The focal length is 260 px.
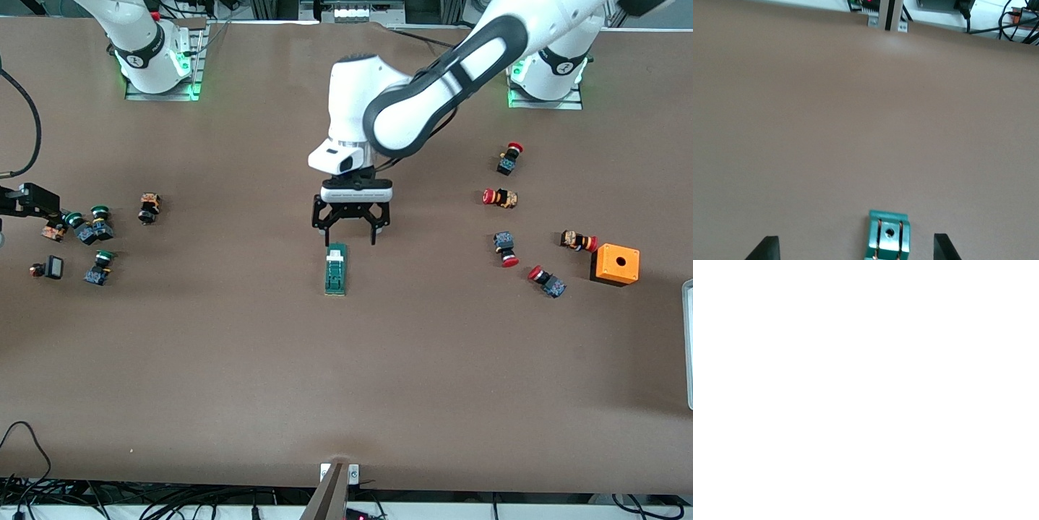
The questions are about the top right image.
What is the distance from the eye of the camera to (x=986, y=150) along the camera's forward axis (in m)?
0.37

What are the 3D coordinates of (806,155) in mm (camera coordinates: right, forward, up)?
(-77, 339, -33)

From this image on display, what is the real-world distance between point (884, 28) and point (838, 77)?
153 mm

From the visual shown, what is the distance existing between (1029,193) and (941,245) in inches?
10.73

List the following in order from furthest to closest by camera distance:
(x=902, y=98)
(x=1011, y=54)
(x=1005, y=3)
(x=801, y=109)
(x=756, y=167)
(x=1005, y=3) → (x=1011, y=54) → (x=902, y=98) → (x=801, y=109) → (x=756, y=167)

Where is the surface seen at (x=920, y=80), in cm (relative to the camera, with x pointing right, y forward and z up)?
(9.1, 43.6, 8.2)

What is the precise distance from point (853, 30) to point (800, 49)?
0.11 m

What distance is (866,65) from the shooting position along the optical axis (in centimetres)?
44.6

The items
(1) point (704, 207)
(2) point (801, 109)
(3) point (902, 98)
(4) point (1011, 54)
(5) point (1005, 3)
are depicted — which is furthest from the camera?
(5) point (1005, 3)

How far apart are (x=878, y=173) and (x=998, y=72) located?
0.30 meters

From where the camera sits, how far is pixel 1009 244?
29.2 centimetres

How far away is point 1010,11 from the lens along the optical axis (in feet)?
1.90

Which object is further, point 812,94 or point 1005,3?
point 1005,3

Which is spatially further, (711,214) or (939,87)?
(939,87)

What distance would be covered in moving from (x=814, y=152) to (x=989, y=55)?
375mm

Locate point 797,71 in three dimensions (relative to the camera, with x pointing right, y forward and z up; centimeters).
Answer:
(-11.0, 42.5, 9.3)

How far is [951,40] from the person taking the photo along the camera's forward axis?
0.51 meters

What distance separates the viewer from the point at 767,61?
1.416 ft

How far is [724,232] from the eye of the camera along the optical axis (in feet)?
0.91

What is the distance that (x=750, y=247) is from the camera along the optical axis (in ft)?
0.89

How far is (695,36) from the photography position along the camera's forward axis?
0.45 meters

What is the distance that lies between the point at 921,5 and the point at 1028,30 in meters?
0.24

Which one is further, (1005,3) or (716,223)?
(1005,3)
